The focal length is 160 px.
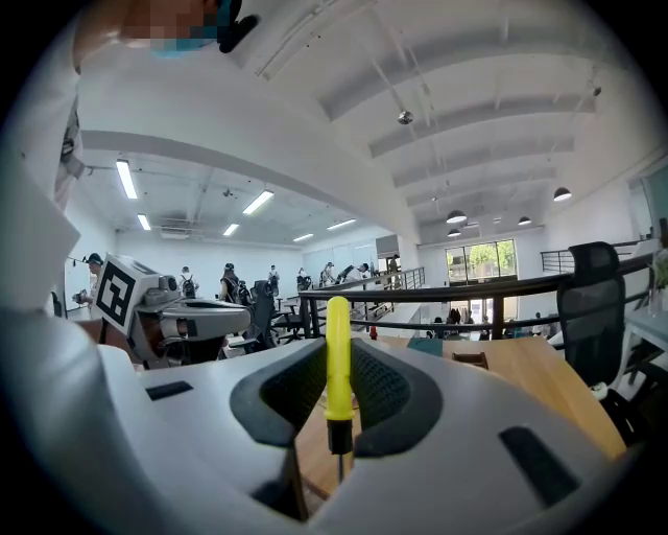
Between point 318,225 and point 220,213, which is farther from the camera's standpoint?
point 318,225

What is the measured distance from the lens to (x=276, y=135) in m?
1.37

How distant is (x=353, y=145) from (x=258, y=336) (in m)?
3.51

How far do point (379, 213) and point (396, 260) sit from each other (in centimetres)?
267.5

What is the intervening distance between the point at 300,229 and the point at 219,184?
3.62 m

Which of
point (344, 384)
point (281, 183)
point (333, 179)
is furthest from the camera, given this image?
point (333, 179)

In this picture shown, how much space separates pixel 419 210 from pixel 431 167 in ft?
7.35

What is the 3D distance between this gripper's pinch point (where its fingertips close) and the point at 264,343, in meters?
1.65

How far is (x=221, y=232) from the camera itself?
513.9 cm

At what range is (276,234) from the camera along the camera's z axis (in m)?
6.19

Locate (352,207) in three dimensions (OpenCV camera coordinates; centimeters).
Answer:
(23.4, -88.0, 249.0)

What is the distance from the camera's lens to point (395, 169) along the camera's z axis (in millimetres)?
3903

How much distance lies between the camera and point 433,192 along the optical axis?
4.68 m

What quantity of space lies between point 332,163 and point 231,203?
378.6cm

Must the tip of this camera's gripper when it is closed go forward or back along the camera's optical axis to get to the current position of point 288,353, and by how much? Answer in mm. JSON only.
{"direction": "back", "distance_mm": 28}

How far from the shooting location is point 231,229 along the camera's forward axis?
447.9 centimetres

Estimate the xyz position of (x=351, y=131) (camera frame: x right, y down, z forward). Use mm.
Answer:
(260, -2555, 2561)

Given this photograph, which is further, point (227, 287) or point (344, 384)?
point (227, 287)

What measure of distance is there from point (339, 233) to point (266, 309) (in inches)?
196.39

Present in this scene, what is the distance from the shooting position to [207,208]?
3970 millimetres

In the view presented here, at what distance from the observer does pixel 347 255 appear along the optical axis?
584.3 centimetres

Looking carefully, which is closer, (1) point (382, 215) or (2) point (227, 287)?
(2) point (227, 287)

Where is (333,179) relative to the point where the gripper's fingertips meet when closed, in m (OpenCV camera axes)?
(-0.057, -1.216, 1.973)

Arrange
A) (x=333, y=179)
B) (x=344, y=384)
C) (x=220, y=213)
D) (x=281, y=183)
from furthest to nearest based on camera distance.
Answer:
(x=220, y=213), (x=333, y=179), (x=281, y=183), (x=344, y=384)

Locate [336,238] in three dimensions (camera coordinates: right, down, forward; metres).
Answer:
(-0.054, -0.884, 6.157)

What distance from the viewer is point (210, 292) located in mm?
4592

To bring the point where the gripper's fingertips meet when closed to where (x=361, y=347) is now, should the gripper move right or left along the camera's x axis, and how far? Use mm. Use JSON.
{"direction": "right", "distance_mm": 22}
